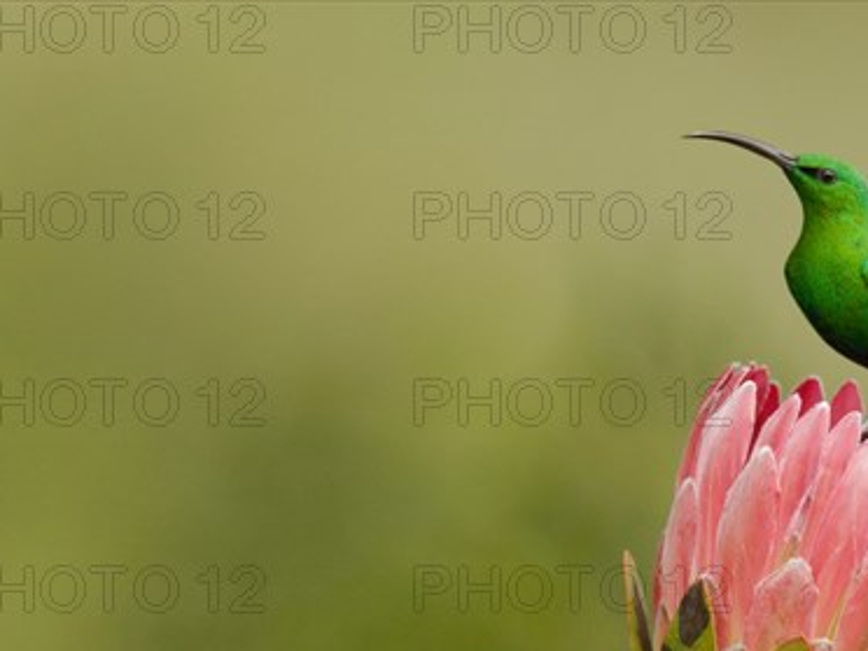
1. The protea flower head @ x=848, y=540 — depth?
I'd estimate 0.799m.
2. Check if pixel x=850, y=297 is closer to camera than the pink petal @ x=745, y=540.
no
3. How far back from the lens is pixel x=824, y=192?
About 0.981m from the camera.
4. If I'm looking through this camera, how far away is pixel x=859, y=528?
It's 0.798m away.
5. Say the depth of pixel x=703, y=528.
Somewhere near 0.826m.
